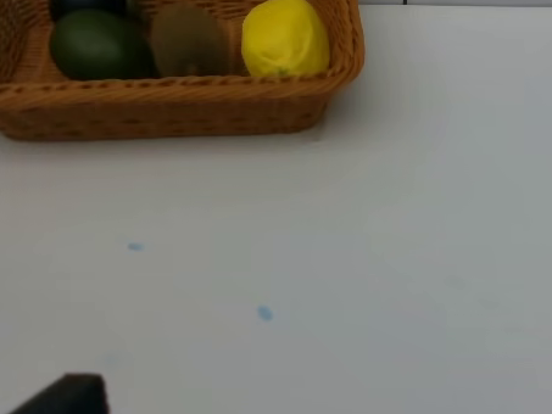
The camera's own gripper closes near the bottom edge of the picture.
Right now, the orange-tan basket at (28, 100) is 14.6 in from the gripper tips.
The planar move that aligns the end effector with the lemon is 2.1 in left and 0.2 in up.
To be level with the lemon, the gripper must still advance 14.8 in.
